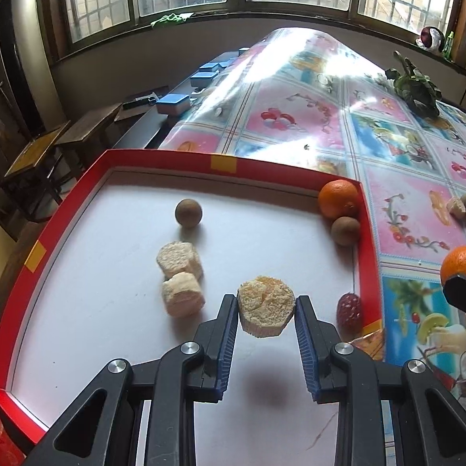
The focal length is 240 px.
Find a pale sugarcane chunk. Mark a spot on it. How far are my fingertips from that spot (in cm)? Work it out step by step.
Where the fingertips would meet: at (264, 309), depth ≈ 13.1 cm
Pale sugarcane chunk: at (266, 305), depth ≈ 11.2 cm
Ahead = object depth - fingertip depth = 11.2 - 13.1 = -1.9 cm
Right of the fingertips ≈ 0.1 cm
Down from the fingertips ≈ -0.7 cm
Distance = √(ahead² + right² + down²) = √((-1.9)² + 0.1² + (-0.7)²) = 2.0 cm
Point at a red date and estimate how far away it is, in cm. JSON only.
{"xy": [349, 311], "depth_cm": 14.3}
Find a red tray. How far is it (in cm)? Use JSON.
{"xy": [227, 164], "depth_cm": 20.9}
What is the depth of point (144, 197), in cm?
20.4
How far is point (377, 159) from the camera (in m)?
0.270
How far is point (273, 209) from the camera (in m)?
0.207
